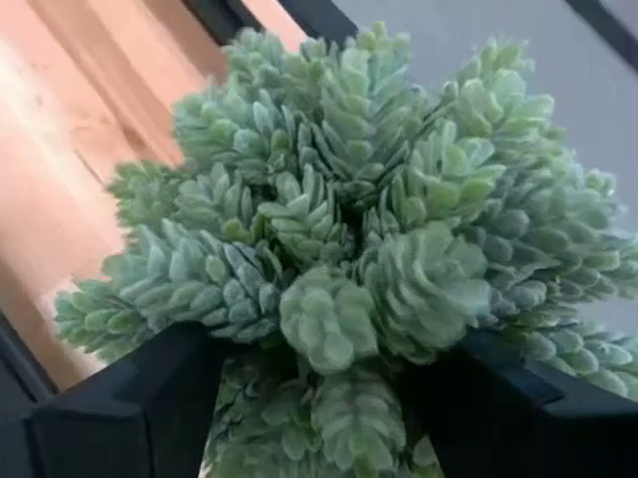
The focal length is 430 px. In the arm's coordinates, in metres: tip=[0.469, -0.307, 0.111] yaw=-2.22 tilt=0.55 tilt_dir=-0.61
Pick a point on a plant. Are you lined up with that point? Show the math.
Plant: pixel (380, 217)
Where the gripper would land: (317, 316)
Offset right in the picture: about 0.013 m
Offset up in the picture: about 0.020 m
Picture right, in the arm's axes = (cos(yaw), sin(yaw)) = (cos(-2.22), sin(-2.22)) = (-0.605, -0.797)
Picture up, in the arm's axes = (-sin(yaw), cos(yaw)) = (0.797, -0.605)
Move = offset right * picture right + offset up * picture up = 0.013 * (-0.605, -0.797) + 0.020 * (0.797, -0.605) = (0.008, -0.022) m
New position = tip + move = (0.469, -0.307) + (0.008, -0.022) = (0.477, -0.329) m
Length of the move = sqrt(0.008^2 + (-0.022)^2) = 0.023 m
Lined up (within 0.02 m)? 0.023 >= 0.02, so no
